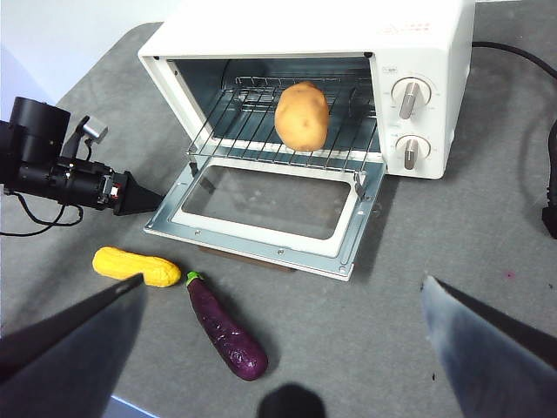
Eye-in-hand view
If the photo is revealed on screen with an upward wipe, which of the purple eggplant @ column 240, row 352 or the tan potato @ column 302, row 109 shows up first?
The purple eggplant
Suppose a hand passes sideways just in front of the lens, blocking the purple eggplant @ column 240, row 352 earlier than the yellow corn cob @ column 115, row 263. From which side, left or right, did it enter?
Right
If I stand where the camera is, which way do I move my hand to go from the yellow corn cob @ column 115, row 263 to the tan potato @ column 302, row 109, left or right?
Right
From the wrist camera's view, on which side of the gripper, right or left, could another object sit without sharing the purple eggplant @ column 240, row 352's side?
Right
